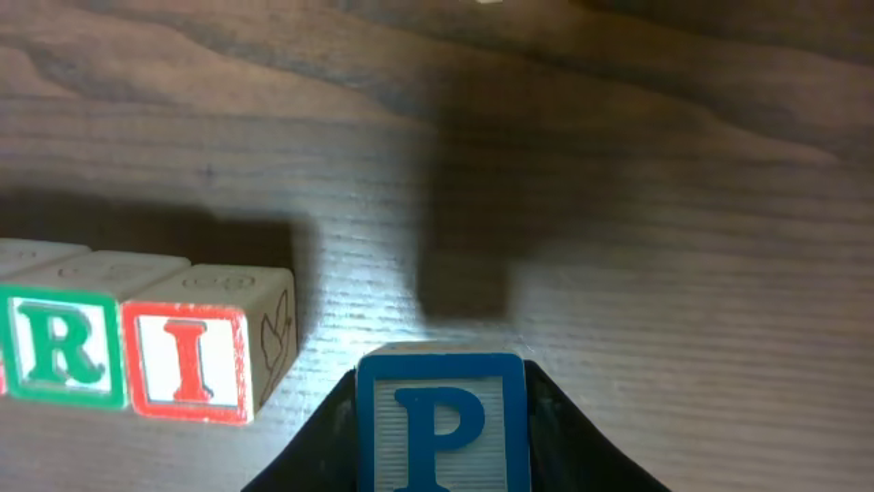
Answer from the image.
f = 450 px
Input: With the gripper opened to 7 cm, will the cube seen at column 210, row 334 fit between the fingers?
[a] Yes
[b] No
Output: a
